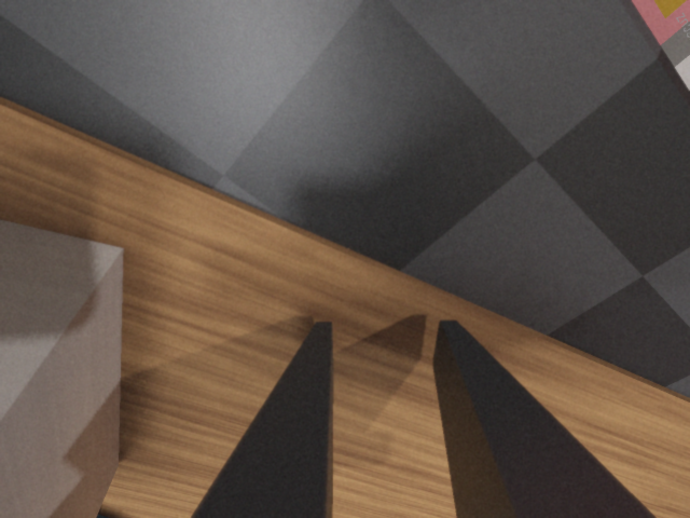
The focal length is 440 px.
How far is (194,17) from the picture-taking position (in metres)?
0.076

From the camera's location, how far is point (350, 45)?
7.8 centimetres

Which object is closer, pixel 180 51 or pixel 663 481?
pixel 180 51

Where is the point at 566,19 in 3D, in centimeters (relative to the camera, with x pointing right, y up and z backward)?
(3.8, 4.1, -7.6)

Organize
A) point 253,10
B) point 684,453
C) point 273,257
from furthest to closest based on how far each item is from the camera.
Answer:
point 684,453
point 273,257
point 253,10

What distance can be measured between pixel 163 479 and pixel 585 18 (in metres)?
0.180

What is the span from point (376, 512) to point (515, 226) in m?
0.132

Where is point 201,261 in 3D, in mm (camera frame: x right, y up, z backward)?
(-33, -1, -103)

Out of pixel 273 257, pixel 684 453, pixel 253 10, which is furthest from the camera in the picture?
pixel 684 453

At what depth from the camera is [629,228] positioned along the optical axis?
10.0cm

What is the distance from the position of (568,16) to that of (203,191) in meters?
0.075

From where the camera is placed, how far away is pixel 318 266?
0.103 meters

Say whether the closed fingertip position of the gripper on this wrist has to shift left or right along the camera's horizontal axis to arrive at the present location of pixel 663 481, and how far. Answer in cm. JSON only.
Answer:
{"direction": "right", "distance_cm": 10.5}

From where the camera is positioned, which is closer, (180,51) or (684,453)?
(180,51)

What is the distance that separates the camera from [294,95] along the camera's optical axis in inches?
3.28

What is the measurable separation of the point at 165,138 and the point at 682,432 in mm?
173

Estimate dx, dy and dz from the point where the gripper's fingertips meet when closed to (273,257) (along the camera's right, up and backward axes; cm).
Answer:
(-2.6, 2.1, 0.7)

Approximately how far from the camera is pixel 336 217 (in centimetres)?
9.9

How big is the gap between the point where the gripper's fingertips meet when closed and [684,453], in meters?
0.121

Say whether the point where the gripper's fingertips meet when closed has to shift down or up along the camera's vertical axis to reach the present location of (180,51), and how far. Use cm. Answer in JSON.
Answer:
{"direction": "up", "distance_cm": 5.7}

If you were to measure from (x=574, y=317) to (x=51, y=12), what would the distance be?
0.428ft

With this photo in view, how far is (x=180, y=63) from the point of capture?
0.080m

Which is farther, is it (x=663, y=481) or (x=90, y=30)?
(x=663, y=481)

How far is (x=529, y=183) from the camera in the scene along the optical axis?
0.308ft

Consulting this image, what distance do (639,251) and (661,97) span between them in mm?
37

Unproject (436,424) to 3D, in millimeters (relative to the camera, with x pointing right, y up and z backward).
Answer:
(29, -52, -140)

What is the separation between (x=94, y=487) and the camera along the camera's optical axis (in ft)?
0.416
